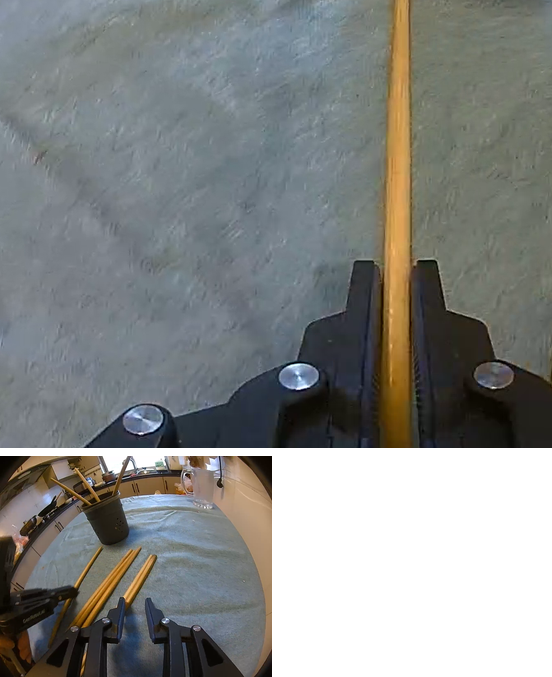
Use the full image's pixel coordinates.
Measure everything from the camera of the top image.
How distant is the point at column 90, row 101 from the single chopstick at pixel column 400, row 124? Answer in cm.
Answer: 9.2 centimetres.
What's the distance between the point at column 87, row 4 and the point at column 104, row 372? Answer in cm.
Answer: 11.6 centimetres.
Camera-to-point at column 104, row 372 range? Answer in cm.
Answer: 11.8 centimetres.
How far do you reckon the point at column 113, row 218 is from the point at column 310, row 310? Answer in cm.
Answer: 5.6 centimetres.
What's the camera's distance to the single chopstick at pixel column 400, row 124? Answer in cm.
Answer: 13.5 centimetres.
What is the direct line distance between the point at column 34, row 149 and the point at column 240, row 121? Answer in cm.
Answer: 6.4 centimetres.
